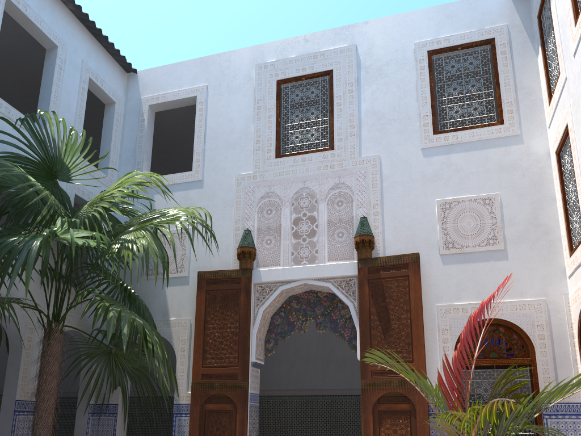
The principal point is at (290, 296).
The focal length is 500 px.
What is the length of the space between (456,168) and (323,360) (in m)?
3.68

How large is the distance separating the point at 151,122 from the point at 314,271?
9.64 ft

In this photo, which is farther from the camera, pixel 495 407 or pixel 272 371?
pixel 272 371

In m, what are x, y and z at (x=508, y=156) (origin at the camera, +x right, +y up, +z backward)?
(2.03, 1.30, -4.61)

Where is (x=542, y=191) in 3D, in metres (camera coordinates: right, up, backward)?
(2.25, 0.94, -4.45)

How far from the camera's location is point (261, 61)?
570cm

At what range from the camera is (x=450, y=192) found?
469 cm

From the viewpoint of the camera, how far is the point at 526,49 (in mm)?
4811

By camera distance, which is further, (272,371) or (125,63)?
(272,371)

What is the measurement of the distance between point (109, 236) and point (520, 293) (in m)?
3.97

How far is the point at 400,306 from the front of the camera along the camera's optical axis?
14.7ft

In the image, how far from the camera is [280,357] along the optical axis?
25.3 feet

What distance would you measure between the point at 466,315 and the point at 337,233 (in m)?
1.45

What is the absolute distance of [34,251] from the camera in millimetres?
3242

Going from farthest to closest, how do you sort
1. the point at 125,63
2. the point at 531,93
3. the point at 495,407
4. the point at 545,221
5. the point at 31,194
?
the point at 125,63 > the point at 531,93 > the point at 545,221 > the point at 31,194 > the point at 495,407

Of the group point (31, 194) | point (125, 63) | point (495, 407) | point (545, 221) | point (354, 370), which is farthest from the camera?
point (354, 370)

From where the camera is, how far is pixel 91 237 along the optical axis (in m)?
4.62

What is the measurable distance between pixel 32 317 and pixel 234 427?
83.3 inches

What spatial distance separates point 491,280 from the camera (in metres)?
4.40

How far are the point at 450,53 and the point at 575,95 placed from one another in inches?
73.7

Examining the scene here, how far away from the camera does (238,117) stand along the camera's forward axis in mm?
5608

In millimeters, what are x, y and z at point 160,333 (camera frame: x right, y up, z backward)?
(-1365, -389, -5233)

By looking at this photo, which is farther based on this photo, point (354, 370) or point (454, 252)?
point (354, 370)
